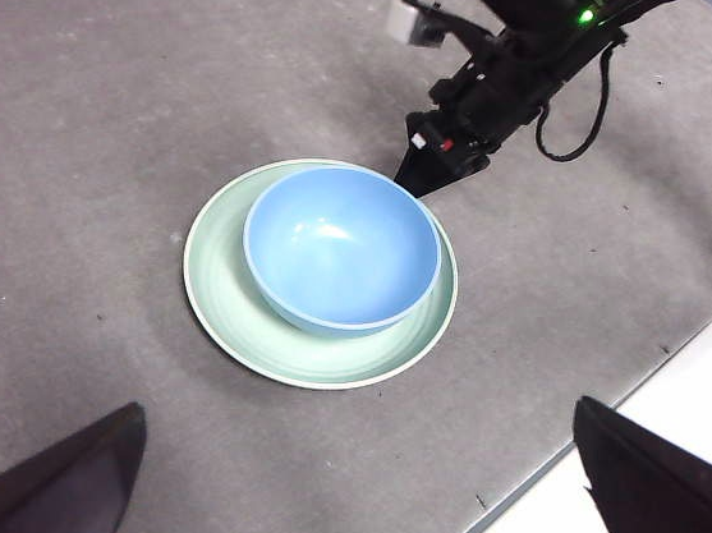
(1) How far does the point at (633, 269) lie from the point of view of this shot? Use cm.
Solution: I'd say 52.6 centimetres.
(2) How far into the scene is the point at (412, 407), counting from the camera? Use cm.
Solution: The camera is 40.4 centimetres from the point at (412, 407).
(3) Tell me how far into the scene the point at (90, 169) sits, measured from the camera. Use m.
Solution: Maybe 0.471 metres.
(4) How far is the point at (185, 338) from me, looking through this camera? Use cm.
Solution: It's about 40.1 centimetres away.
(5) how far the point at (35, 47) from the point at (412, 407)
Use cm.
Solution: They're about 47.0 centimetres apart.
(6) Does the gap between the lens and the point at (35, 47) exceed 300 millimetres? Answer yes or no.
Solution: Yes.
